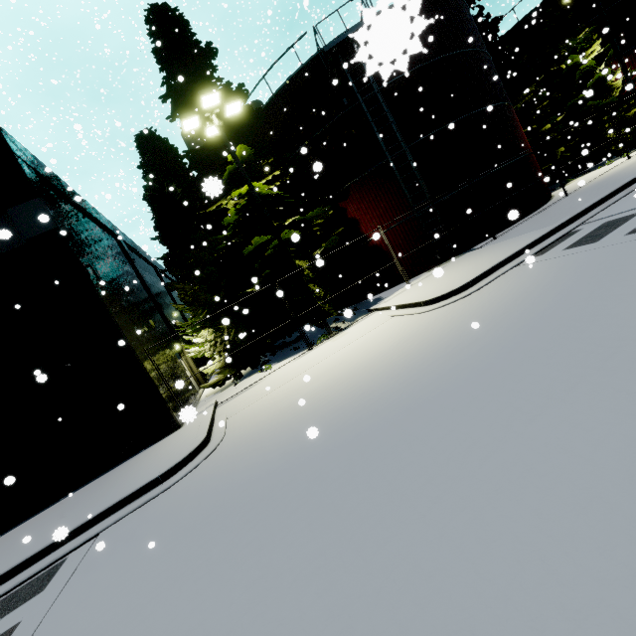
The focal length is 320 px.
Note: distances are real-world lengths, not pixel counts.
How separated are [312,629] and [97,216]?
19.0m

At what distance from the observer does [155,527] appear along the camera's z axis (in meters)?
5.42

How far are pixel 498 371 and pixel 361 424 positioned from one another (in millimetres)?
2176

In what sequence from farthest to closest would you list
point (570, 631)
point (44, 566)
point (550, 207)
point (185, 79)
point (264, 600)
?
point (550, 207), point (185, 79), point (44, 566), point (264, 600), point (570, 631)

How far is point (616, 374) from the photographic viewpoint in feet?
10.8

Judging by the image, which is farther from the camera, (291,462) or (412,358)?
(412,358)

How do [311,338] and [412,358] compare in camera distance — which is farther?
[311,338]

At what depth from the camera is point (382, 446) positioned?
4.21m

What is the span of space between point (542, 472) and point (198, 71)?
1876 cm

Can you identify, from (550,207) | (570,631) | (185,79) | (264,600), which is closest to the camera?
(570,631)

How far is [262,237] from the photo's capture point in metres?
13.2

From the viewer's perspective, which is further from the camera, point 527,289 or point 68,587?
point 527,289

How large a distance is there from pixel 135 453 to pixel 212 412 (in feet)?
9.53

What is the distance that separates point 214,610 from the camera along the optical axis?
308 cm

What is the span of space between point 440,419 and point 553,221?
13.4 meters

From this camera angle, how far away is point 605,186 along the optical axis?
14305mm

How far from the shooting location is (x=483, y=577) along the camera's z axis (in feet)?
7.11

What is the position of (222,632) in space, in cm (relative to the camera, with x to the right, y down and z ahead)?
(-85, 278, 281)

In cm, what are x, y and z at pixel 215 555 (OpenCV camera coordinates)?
(-126, 290, 388)

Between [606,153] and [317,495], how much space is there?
2899cm

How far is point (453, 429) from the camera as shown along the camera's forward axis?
379 centimetres

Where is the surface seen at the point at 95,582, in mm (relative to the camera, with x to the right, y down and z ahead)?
(-3282, 3914, 4699)

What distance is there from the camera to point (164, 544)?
4.75 m
